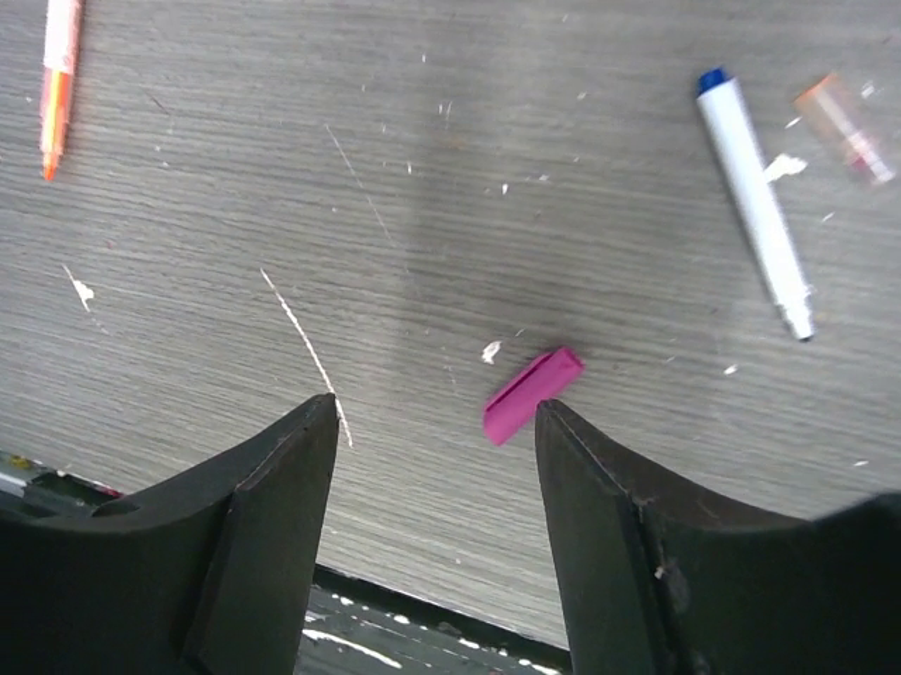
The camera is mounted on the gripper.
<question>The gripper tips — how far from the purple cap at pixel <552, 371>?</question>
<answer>5.6 centimeters</answer>
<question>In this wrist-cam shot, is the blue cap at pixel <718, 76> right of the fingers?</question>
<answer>Yep</answer>
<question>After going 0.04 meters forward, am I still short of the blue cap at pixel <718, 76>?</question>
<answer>Yep</answer>
